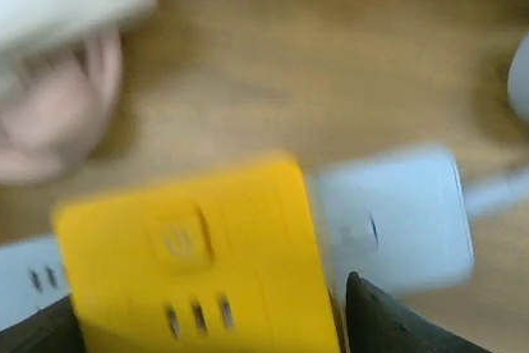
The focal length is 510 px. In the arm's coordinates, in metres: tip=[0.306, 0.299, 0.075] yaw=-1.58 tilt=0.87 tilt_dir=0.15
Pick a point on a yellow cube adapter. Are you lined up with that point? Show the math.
Yellow cube adapter: at (199, 297)
Spot straight below the gripper: (226, 292)
Gap right in the image: about 0.003 m
Gap up in the image: about 0.005 m
Image right, in the arm's axes = (cos(yaw), sin(yaw)) = (cos(-1.58), sin(-1.58)) = (-0.009, -1.000)
Image up, in the arm's axes = (-sin(yaw), cos(yaw)) = (1.000, -0.009)
Move = gap right * image right + gap up * image up = 0.003 * (-0.009, -1.000) + 0.005 * (1.000, -0.009) = (0.005, -0.003) m
Goal = tip + move = (0.306, 0.299) + (0.005, -0.003) = (0.311, 0.296) m
Distance to move = sqrt(0.005^2 + (-0.003)^2) = 0.006 m
Lined up (within 0.02 m)? 0.006 < 0.02, so yes
